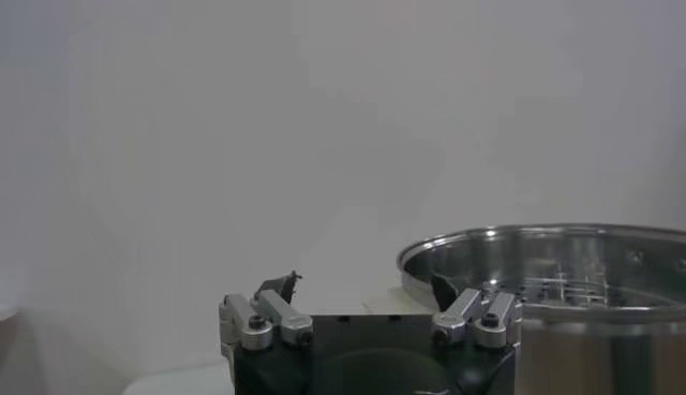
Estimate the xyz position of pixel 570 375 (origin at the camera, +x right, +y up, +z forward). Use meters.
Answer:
(0.138, -0.107, 0.212)

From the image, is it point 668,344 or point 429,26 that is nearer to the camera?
point 668,344

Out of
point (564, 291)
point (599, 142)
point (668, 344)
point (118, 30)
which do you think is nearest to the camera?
point (668, 344)

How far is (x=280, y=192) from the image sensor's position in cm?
63.9

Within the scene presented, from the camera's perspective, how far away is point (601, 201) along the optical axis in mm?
741

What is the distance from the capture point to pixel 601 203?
742 millimetres

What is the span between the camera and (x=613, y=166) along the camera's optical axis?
737 millimetres

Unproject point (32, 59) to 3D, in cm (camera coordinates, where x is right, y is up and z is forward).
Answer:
(-50.6, 22.5, 56.6)

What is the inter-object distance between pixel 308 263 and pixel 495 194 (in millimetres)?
393

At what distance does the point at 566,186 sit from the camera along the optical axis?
724 mm

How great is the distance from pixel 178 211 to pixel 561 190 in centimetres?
74.8

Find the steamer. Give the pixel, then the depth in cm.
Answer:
(558, 268), 42.9 cm

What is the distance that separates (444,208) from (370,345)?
572 millimetres

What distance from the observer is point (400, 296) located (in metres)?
0.322

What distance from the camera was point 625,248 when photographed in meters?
0.392

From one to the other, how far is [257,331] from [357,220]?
20.52 inches

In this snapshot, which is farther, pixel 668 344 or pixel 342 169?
pixel 342 169

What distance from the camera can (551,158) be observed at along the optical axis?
0.712m
